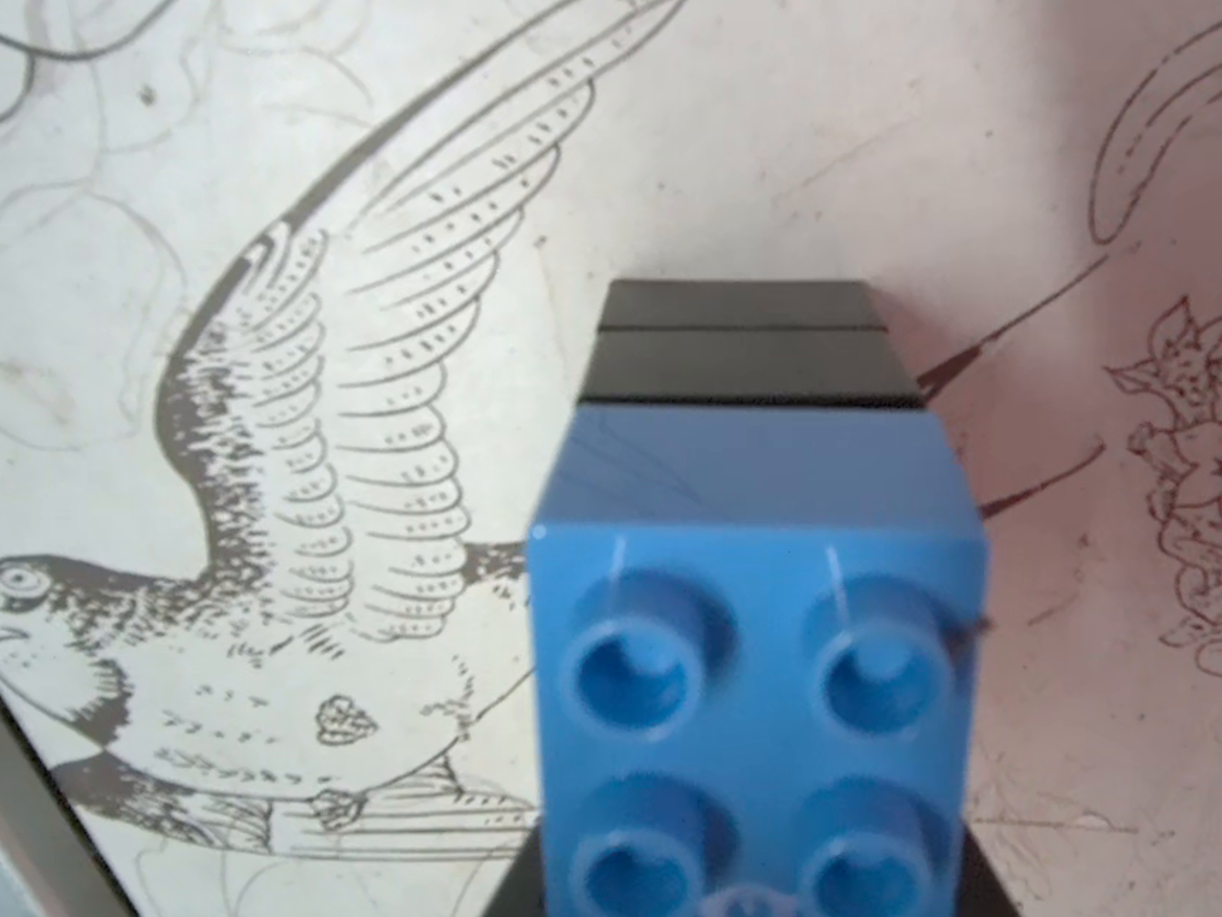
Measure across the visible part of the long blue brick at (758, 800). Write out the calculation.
Real size ≈ 3.0 cm
Edge pixels: (543, 800), (961, 800)
Size in pixels = 961 - 543 = 418 px
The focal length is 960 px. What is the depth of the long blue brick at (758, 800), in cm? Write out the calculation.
Depth = focal length · real size / size in pixels = 960 · 3.0 / 418 = 6.9 cm
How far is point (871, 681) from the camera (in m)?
0.069
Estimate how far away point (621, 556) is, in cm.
6.6
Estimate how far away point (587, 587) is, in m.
0.066
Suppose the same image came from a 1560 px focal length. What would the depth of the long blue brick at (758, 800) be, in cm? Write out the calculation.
Depth = focal length · real size / size in pixels = 1560 · 3.0 / 418 = 11.2 cm
